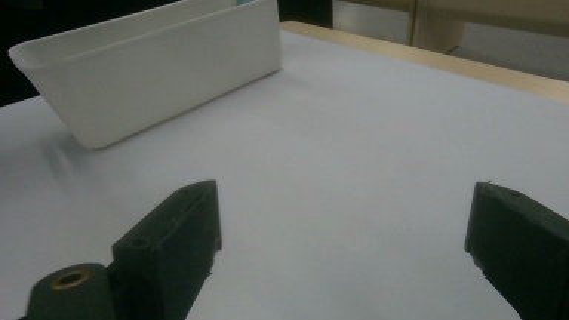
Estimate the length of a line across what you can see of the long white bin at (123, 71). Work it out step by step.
Physical size ≈ 25.7 cm
Edges: (46, 99), (278, 38)
Size in the image = √((278 - 46)² + (99 - 38)²) = 240 px
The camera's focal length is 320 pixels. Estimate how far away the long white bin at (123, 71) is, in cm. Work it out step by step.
Depth = focal length × physical size / size in the image = 320 × 25.7 / 240 = 34.3 cm
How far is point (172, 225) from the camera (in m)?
0.071
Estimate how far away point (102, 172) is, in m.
0.310
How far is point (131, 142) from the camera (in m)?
0.344
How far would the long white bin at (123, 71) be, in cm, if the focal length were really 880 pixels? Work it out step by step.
Depth = focal length × physical size / size in the image = 880 × 25.7 / 240 = 94.2 cm
